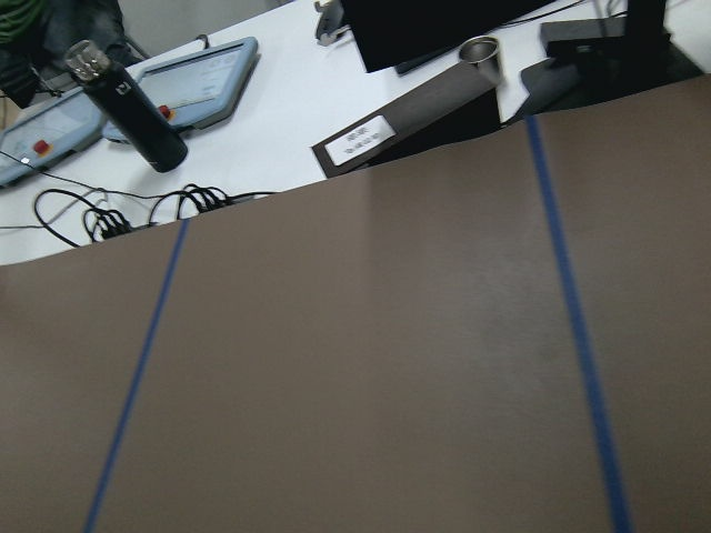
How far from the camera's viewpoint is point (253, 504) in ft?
1.246

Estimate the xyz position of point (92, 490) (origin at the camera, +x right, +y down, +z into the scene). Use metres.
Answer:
(-0.224, 0.192, 0.434)

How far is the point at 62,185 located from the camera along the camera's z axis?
3.127 feet

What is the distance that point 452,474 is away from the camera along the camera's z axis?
0.345 m

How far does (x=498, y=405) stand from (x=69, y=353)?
0.441 metres

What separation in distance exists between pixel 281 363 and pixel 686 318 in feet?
1.013

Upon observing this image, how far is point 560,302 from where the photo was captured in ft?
1.275

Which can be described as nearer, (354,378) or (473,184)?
(354,378)

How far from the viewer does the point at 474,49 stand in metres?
0.692

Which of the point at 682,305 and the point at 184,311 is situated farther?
the point at 184,311

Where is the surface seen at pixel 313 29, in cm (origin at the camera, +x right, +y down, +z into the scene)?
(-7.9, -44.4, 96.5)

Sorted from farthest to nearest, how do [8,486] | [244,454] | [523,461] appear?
[8,486] → [244,454] → [523,461]

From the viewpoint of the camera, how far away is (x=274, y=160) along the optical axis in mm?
773

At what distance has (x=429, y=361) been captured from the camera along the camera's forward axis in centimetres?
39.8

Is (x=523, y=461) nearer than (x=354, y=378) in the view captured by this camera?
Yes

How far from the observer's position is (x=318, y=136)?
771 millimetres

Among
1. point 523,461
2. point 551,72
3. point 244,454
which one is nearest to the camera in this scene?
point 523,461

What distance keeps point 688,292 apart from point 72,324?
58.5 cm

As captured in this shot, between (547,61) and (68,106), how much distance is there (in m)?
0.967

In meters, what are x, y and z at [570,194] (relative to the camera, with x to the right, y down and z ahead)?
(0.184, -0.060, 0.441)

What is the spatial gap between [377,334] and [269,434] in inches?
4.62

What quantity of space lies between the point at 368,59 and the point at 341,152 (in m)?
0.111

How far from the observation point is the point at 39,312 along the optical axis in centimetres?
59.7
